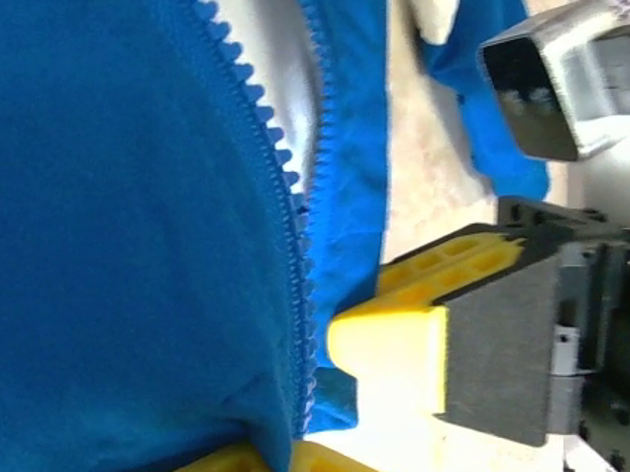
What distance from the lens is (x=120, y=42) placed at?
89 mm

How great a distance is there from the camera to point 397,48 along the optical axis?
31.9cm

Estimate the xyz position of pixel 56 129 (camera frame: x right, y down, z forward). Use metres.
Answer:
(-0.039, -0.016, 0.085)

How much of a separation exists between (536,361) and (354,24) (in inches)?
4.57

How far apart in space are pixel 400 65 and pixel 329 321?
18.7cm

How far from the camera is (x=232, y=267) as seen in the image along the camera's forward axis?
9.3 centimetres

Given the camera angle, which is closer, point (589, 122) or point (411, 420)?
point (589, 122)

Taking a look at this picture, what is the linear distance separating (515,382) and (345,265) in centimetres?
6.0

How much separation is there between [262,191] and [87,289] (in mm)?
35

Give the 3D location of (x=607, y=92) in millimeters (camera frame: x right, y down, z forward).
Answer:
(80, -39, 166)

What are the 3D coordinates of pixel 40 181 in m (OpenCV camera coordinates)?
(-0.041, -0.008, 0.084)

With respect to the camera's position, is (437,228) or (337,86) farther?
(437,228)

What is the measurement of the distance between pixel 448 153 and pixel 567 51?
22.0cm

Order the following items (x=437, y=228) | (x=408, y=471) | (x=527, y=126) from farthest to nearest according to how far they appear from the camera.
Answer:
(x=437, y=228) > (x=408, y=471) > (x=527, y=126)

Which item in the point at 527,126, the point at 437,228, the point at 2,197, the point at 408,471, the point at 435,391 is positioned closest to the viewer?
the point at 2,197

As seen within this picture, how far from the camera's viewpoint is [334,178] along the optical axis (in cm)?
18.0

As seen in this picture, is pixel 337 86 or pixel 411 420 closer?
pixel 337 86

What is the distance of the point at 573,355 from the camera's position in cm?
17.6

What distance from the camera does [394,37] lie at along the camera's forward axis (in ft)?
1.041

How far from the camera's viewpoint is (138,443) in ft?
0.268

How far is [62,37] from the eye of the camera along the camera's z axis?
86 millimetres

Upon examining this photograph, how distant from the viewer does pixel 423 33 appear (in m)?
0.334
